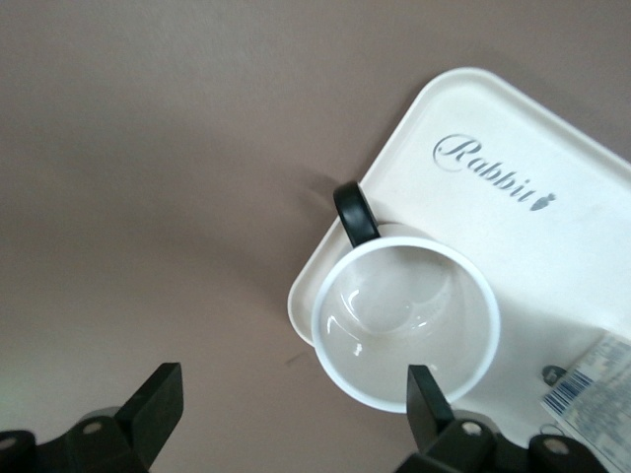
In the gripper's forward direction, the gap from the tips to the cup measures 11.8 cm.
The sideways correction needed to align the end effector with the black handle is 3.0 cm right.
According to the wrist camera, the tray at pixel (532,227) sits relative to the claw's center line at 6.3 cm up.
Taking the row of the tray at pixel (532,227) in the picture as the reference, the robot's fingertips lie below it.
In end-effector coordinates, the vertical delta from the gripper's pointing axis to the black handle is 7.3 cm up.
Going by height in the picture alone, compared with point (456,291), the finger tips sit lower.
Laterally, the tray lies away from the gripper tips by 15.8 cm right.
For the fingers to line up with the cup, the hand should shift 7.3 cm right.
